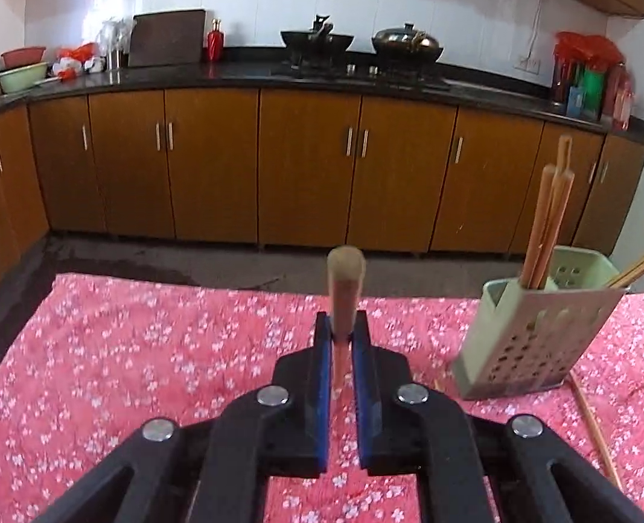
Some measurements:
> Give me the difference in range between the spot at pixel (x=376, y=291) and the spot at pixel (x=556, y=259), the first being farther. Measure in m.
1.18 m.
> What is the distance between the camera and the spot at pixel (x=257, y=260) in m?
1.61 m.
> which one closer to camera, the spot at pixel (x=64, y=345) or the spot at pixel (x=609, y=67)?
The spot at pixel (x=64, y=345).
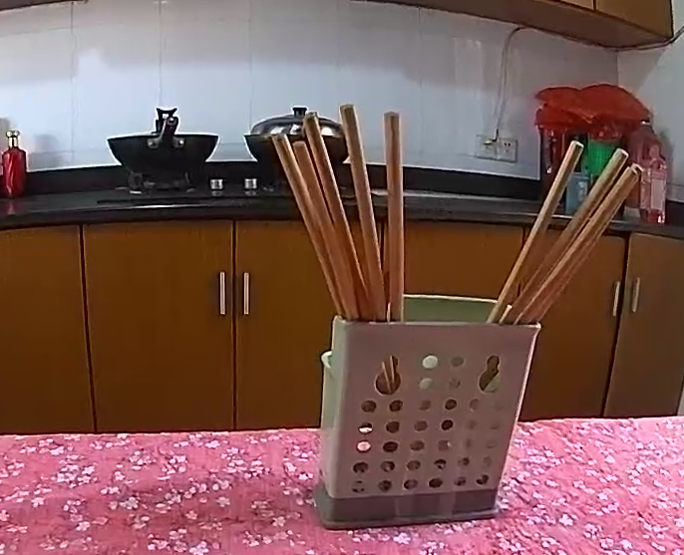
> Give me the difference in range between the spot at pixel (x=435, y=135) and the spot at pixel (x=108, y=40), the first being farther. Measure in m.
0.31 m.
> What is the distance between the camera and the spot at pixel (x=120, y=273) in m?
1.45 m.
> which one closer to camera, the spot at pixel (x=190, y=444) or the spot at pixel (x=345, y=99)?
The spot at pixel (x=190, y=444).
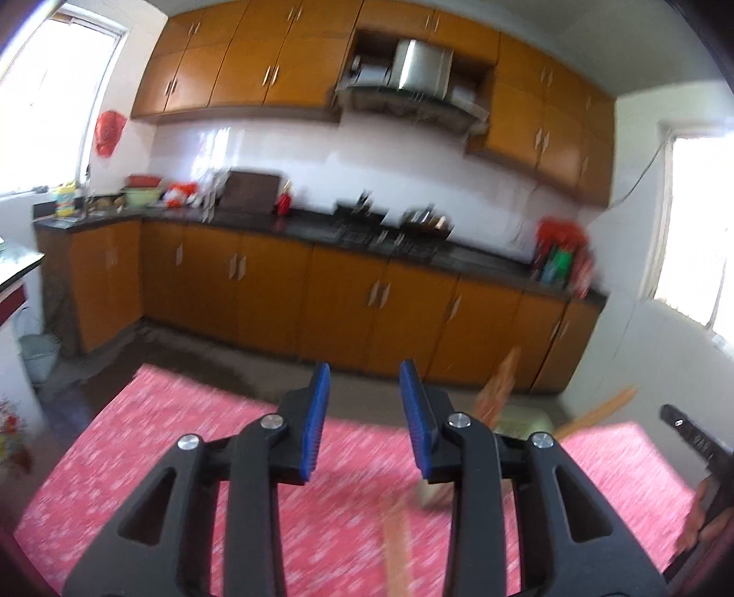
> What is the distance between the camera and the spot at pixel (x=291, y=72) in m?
1.21 m.
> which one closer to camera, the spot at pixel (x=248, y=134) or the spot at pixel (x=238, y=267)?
The spot at pixel (x=238, y=267).
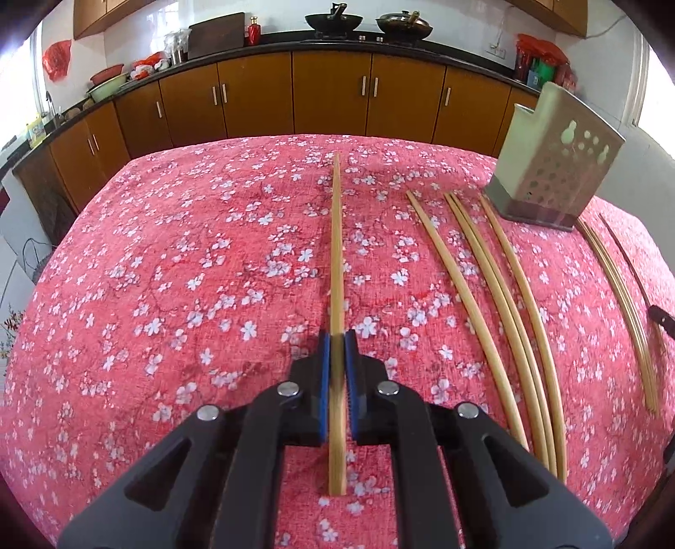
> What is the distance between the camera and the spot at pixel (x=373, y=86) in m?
1.01 m.
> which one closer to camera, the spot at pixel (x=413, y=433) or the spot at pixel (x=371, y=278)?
The spot at pixel (x=413, y=433).
